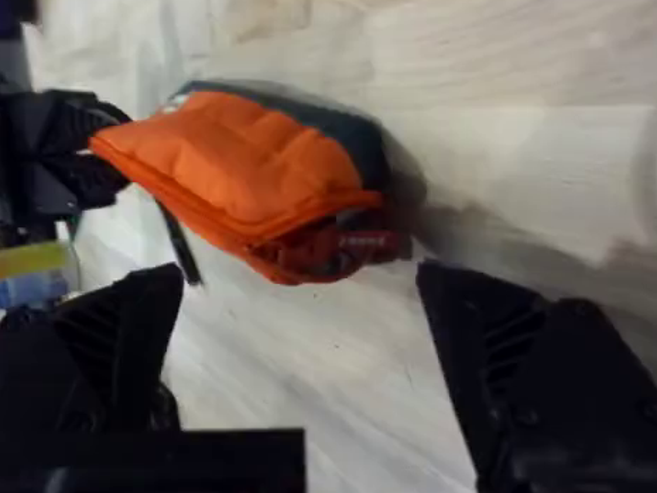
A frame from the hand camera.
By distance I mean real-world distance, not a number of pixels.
How long would a straight line from point (482, 44) to point (594, 81) be? Tell me briefly. Answer: roughly 1.8 inches
How far is point (351, 362) away from point (656, 134)? Tell me briefly. Answer: Best guess: 7.9 inches.
which one closer to camera, point (656, 134) or point (482, 44)? Answer in a sentence. Answer: Point (656, 134) is closest.
